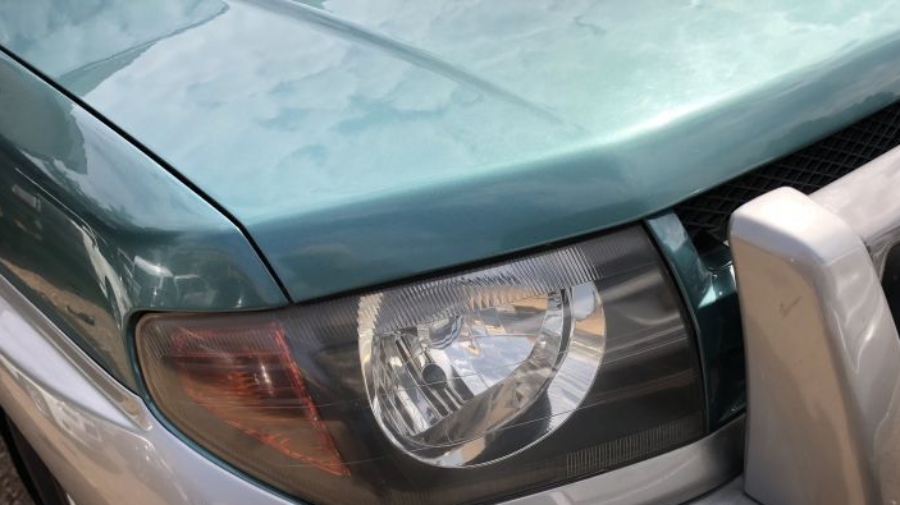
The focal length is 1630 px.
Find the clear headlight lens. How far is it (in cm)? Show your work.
Pixel: (441, 381)
Opposite edges: (160, 408), (694, 358)
Apparent span = √((694 − 160)² + (408 − 358)²) = 536 px
Real span ≈ 37.5 cm
Depth = focal length × real span ÷ apparent span = 1630 × 37.5 ÷ 536 = 114.0 cm
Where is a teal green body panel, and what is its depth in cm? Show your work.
Pixel: (708, 315)
Opposite edges: (675, 215), (736, 414)
Apparent span = √((736 − 675)² + (414 − 215)²) = 208 px
Real span ≈ 15.4 cm
Depth = focal length × real span ÷ apparent span = 1630 × 15.4 ÷ 208 = 120.7 cm
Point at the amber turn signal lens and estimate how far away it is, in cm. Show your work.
Pixel: (254, 390)
Opposite edges: (174, 326), (346, 467)
Apparent span = √((346 − 174)² + (467 − 326)²) = 222 px
Real span ≈ 15.3 cm
Depth = focal length × real span ÷ apparent span = 1630 × 15.3 ÷ 222 = 112.3 cm
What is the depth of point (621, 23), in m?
1.252
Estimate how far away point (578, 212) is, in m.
1.128
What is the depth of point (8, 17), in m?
1.366
